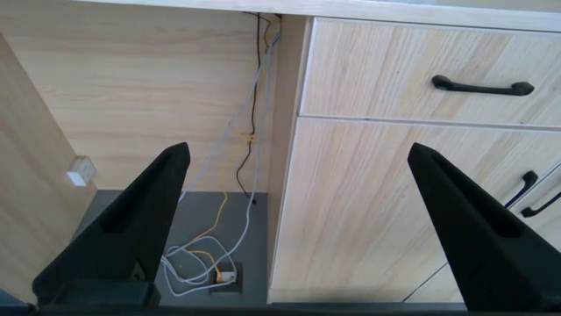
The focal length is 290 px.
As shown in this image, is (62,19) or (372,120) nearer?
(372,120)

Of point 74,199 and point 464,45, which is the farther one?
point 74,199

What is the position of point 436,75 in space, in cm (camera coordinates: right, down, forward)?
(18.3, -11.3, 34.7)

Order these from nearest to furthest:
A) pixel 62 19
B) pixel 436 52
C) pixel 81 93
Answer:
pixel 436 52, pixel 62 19, pixel 81 93

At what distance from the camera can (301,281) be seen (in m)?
0.795

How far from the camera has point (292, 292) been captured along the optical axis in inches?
33.69

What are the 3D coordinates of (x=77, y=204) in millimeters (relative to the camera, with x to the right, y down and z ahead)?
(-744, 118, 1078)

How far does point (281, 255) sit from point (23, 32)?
878 millimetres

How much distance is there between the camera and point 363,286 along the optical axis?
0.837 meters

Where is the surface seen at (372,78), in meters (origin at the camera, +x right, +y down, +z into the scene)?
(0.108, -0.109, 0.348)

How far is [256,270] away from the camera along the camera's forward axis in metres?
1.057

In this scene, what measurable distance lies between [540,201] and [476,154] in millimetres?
216

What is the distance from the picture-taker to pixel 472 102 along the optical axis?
379 mm

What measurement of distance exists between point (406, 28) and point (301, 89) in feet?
0.419

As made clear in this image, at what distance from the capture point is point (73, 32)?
76.7 cm

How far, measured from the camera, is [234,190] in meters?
1.241

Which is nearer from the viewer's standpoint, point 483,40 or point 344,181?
point 483,40

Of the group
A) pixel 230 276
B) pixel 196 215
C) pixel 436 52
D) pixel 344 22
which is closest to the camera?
pixel 344 22

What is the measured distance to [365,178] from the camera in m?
0.485

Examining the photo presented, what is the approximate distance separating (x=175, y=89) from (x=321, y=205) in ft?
2.009

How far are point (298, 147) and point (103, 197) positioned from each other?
106.3 cm

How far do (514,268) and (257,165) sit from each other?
1.065 metres

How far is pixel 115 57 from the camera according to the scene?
816 mm
